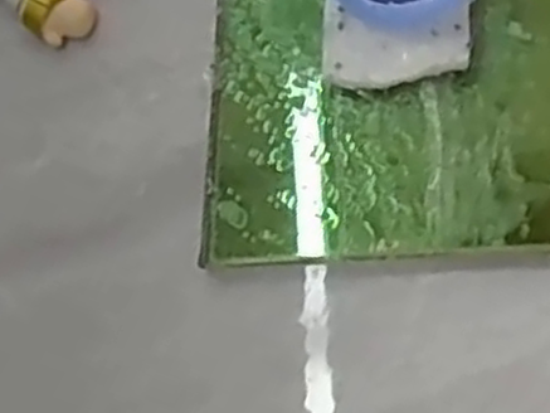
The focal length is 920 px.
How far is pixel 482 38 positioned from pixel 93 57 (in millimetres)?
70

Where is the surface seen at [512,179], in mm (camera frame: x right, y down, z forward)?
(40, -5, 151)

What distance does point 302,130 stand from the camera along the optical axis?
0.160m

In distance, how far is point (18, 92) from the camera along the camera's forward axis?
0.175m

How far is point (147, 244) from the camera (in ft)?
0.542

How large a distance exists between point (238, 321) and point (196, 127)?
0.035 metres

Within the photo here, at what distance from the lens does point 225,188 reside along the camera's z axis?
160mm

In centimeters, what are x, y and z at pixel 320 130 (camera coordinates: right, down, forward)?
(0.8, -1.3, 15.9)

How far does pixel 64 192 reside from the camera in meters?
0.170

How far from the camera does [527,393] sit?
5.82 inches

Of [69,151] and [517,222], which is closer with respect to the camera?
[517,222]

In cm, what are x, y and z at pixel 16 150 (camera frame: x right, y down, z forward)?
(-4.4, -1.0, 17.3)

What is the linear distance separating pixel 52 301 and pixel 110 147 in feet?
0.092

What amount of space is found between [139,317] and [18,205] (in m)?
0.029

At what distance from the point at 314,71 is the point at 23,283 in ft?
0.202

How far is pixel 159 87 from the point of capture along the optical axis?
170 mm

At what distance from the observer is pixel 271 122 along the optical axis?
0.529 ft

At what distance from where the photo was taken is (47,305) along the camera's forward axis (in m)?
0.167
